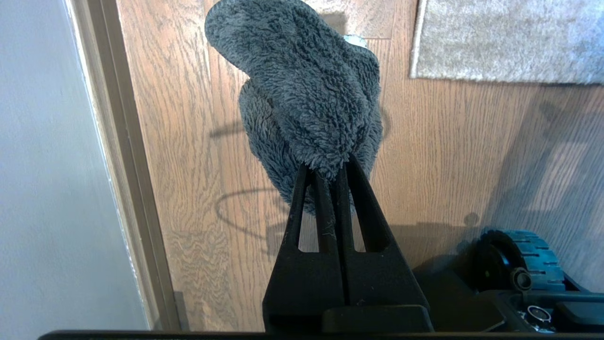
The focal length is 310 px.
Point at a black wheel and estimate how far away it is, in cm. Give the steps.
Location: (510, 249)
Edge pixels: (473, 260), (557, 260)
Size in pixels = 557 - 473 = 84 px
Physical size ≈ 12.6 cm
Depth = focal length * physical size / size in pixels = 310 * 12.6 / 84 = 46.5 cm
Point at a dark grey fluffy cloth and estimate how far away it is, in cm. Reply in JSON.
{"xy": [309, 104], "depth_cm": 11.7}
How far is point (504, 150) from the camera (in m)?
0.486
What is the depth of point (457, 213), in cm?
53.3
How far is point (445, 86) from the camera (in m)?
0.446
